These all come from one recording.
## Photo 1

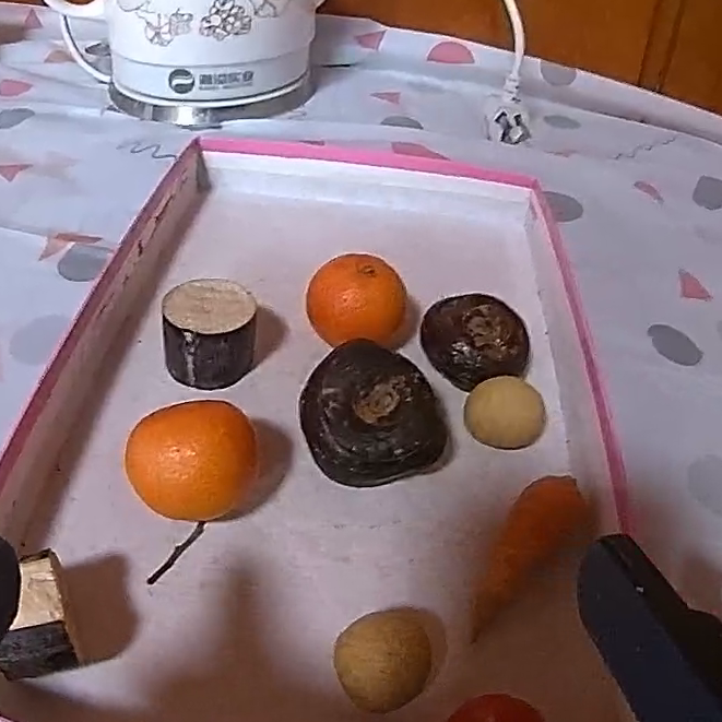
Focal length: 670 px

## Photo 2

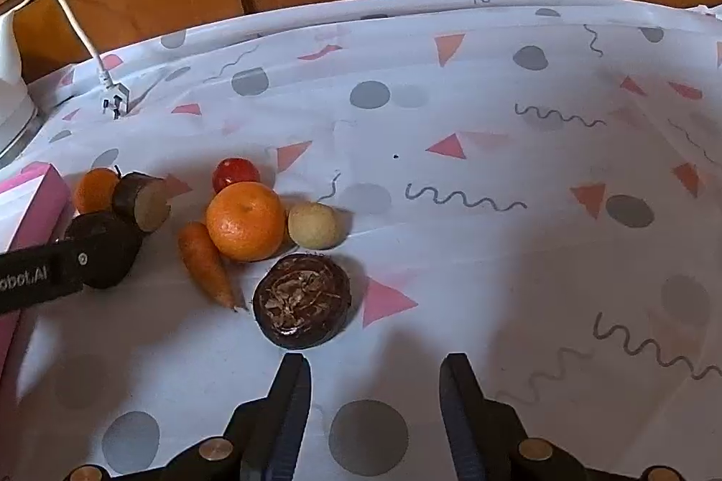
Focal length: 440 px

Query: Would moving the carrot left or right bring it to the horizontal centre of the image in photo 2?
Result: right
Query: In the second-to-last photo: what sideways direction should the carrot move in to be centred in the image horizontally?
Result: left
